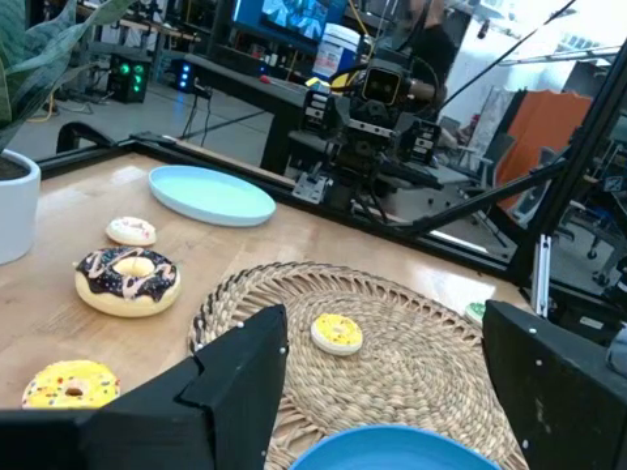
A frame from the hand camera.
| fingertips to the yellow sprinkled donut located at 76,384 (meters) | 0.24 |
